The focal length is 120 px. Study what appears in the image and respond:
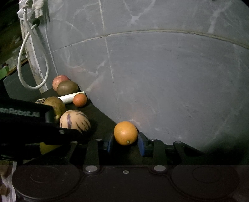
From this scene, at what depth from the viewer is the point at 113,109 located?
0.20 metres

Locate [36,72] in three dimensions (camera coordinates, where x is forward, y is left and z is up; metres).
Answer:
(0.514, 0.527, 0.203)

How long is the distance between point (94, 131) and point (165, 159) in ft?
0.49

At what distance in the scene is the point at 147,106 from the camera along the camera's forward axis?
125 millimetres

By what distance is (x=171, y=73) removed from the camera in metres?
0.08

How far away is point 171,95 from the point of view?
94 millimetres

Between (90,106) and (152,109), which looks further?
(90,106)

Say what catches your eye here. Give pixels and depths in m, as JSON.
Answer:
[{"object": "orange", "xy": [125, 133], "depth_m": 0.141}]

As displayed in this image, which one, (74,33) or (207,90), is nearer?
(207,90)

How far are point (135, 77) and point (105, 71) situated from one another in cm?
6.0

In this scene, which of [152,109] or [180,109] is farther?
[152,109]

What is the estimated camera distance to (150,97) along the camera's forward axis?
4.53 inches

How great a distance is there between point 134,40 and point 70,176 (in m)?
0.11

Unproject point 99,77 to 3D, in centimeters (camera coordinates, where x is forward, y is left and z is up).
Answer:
(18.0, 4.4, 4.7)

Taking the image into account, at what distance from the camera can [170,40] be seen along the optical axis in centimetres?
6.9

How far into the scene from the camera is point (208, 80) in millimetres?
62

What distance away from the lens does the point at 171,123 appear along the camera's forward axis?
108 millimetres

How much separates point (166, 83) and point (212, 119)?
4.8cm
